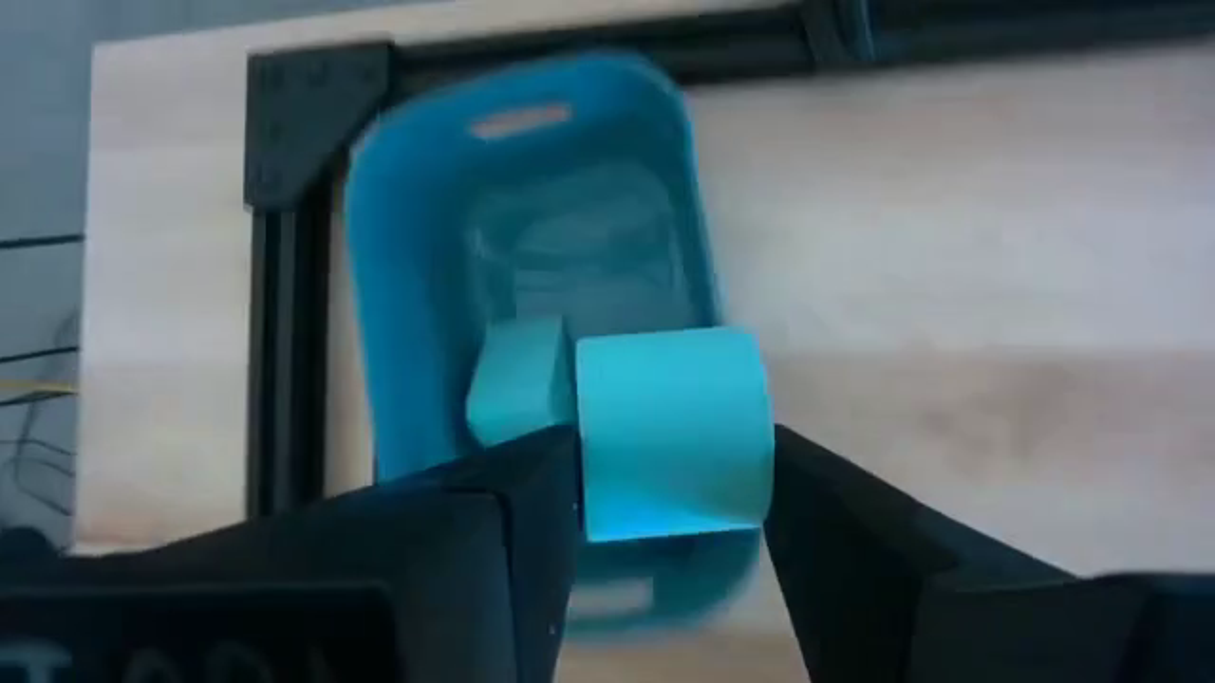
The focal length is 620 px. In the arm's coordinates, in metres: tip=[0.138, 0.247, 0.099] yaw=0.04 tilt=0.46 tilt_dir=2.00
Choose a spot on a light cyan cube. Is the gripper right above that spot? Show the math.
Light cyan cube: pixel (676, 427)
Going straight down, the gripper lands at: (669, 455)
Offset right in the picture ≈ 0.002 m
Offset up in the picture ≈ 0.006 m
Picture right, in the arm's axes = (cos(yaw), sin(yaw)) = (cos(0.04), sin(0.04)) = (0.999, 0.040)
Picture up, in the arm's axes = (-sin(yaw), cos(yaw)) = (-0.040, 0.999)
Move = offset right × picture right + offset up × picture up = 0.002 × (0.999, 0.040) + 0.006 × (-0.040, 0.999) = (0.002, 0.006) m
Target = tip + move = (0.138, 0.247) + (0.002, 0.006) = (0.140, 0.253) m
Distance to move = √(0.002² + 0.006²) = 0.006 m
Lined up (within 0.02 m)? 0.006 < 0.02, so yes
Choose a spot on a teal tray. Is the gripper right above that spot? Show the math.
Teal tray: pixel (380, 209)
Going straight down, the gripper lands at: (669, 455)
Offset right in the picture ≈ -0.100 m
Offset up in the picture ≈ 0.072 m
Picture right, in the arm's axes = (cos(yaw), sin(yaw)) = (cos(0.04), sin(0.04)) = (0.999, 0.040)
Picture up, in the arm's axes = (-sin(yaw), cos(yaw)) = (-0.040, 0.999)
Move = offset right × picture right + offset up × picture up = -0.100 × (0.999, 0.040) + 0.072 × (-0.040, 0.999) = (-0.103, 0.068) m
Target = tip + move = (0.138, 0.247) + (-0.103, 0.068) = (0.035, 0.315) m
Distance to move = √((-0.103)² + 0.068²) = 0.123 m
Lined up (within 0.02 m)? 0.123 ≥ 0.02, so no
